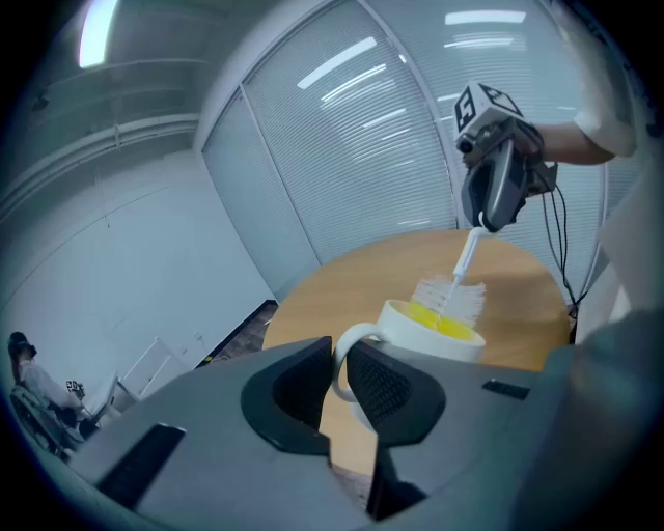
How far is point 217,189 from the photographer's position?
1.567 metres

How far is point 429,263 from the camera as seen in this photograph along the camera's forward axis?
1.722 feet

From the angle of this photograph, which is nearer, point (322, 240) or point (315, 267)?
point (322, 240)

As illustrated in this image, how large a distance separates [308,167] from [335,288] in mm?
853

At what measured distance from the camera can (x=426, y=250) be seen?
611 mm

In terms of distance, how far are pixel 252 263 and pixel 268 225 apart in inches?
31.54

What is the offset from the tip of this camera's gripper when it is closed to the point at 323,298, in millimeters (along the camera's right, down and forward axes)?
(-56, 81, 488)

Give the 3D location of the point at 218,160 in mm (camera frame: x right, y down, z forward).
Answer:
(-1307, -1158, 1315)

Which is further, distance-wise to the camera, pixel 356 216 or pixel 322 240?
pixel 322 240

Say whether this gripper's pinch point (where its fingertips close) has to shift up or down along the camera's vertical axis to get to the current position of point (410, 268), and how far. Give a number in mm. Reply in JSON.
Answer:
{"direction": "up", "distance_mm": 37}

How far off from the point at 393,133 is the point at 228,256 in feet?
6.874

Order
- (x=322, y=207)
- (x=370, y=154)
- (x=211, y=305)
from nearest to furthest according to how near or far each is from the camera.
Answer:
(x=370, y=154), (x=322, y=207), (x=211, y=305)

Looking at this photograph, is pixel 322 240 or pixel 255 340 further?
pixel 255 340

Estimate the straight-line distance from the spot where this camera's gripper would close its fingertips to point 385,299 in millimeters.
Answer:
382

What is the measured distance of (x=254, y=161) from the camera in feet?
3.672

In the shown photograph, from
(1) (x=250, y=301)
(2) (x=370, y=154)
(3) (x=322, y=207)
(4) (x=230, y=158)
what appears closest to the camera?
(2) (x=370, y=154)

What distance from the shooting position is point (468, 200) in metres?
0.153

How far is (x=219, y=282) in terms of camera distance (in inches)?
66.57

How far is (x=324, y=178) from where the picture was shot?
3.162 ft

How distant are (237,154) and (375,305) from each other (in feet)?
5.656

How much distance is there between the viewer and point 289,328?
1.636ft

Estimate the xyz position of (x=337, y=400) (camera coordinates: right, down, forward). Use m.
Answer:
(0.004, 0.260, 0.240)

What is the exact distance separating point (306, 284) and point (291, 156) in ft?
3.007

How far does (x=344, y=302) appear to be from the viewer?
522 mm

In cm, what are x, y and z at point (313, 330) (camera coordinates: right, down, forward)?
(-6.6, 20.3, 45.1)

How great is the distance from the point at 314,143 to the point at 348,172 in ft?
0.990

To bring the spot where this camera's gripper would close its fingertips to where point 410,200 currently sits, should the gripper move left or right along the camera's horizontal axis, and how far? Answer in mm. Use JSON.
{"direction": "right", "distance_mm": 414}
